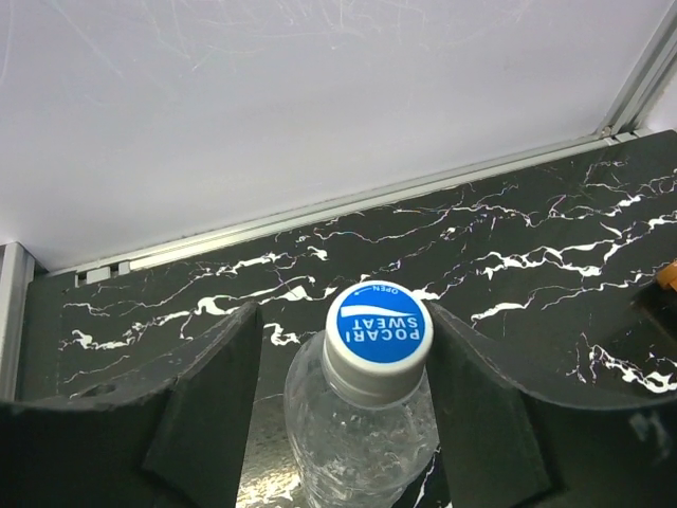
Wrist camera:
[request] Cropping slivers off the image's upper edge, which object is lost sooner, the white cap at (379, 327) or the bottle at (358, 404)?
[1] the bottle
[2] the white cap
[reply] [2] the white cap
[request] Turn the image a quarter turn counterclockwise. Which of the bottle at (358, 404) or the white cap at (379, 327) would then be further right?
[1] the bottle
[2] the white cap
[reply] [1] the bottle
